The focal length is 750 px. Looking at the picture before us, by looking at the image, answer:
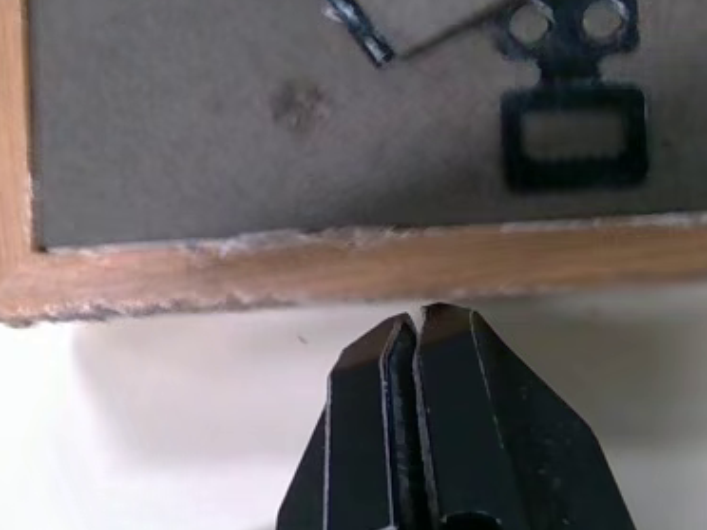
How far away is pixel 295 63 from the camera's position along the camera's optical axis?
9.6 cm

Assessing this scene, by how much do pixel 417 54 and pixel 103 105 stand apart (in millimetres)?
40

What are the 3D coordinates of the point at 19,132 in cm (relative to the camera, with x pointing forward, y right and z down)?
(9.4, -4.2, -1.7)

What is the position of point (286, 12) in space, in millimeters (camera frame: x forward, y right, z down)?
(96, -9, -32)

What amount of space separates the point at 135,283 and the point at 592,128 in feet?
0.193

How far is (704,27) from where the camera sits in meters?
0.095

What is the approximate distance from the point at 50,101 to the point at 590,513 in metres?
0.079

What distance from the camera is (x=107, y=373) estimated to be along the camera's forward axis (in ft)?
0.390

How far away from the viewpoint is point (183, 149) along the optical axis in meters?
0.094

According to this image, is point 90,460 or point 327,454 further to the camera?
point 90,460

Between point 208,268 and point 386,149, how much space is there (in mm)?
26

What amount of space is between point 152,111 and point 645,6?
0.210ft

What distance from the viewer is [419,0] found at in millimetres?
95

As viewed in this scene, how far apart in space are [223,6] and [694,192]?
0.206ft

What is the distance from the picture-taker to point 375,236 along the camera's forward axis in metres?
0.092

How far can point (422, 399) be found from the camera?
0.076 m

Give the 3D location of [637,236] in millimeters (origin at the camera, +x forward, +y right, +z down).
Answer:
(90, 34, -3)

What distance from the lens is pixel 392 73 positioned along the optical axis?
0.095m

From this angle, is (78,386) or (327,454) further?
(78,386)

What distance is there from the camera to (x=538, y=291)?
92 millimetres
